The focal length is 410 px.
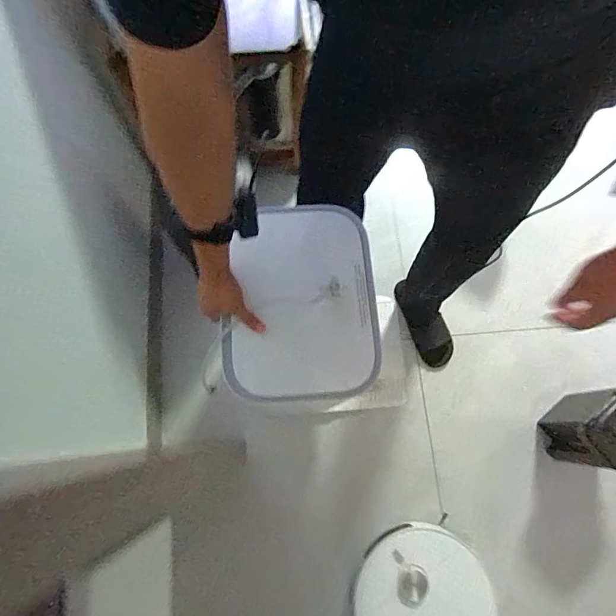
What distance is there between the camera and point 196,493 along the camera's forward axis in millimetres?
1128

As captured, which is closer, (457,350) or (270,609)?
(270,609)

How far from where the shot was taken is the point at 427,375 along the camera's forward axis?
1.231 meters

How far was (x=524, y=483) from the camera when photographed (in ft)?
3.731

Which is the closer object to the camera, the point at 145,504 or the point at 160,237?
the point at 145,504

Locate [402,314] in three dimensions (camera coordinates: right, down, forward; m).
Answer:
(0.297, 0.022, 1.289)

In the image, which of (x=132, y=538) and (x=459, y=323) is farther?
(x=459, y=323)

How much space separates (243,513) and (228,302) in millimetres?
751

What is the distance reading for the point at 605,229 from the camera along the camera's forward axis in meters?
1.222

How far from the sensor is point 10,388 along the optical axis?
0.588m

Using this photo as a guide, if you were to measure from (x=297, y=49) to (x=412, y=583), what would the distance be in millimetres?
1309

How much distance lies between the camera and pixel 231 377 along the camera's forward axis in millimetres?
631

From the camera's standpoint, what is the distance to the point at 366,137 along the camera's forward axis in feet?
2.286

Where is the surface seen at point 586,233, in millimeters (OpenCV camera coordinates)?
(849, -227, 1243)

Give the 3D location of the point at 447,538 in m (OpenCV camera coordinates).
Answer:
(0.355, 0.586, 1.037)

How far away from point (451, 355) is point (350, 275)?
2.288 feet

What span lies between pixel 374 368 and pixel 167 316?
796 millimetres

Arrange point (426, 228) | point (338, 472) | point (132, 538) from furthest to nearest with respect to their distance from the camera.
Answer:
point (426, 228) > point (338, 472) > point (132, 538)

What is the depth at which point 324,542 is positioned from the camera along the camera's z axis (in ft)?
3.667

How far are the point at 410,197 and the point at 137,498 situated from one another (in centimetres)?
121.2

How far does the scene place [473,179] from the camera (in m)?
0.682

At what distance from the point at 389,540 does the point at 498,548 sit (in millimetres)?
311

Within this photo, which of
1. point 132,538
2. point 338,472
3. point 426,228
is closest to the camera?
point 132,538
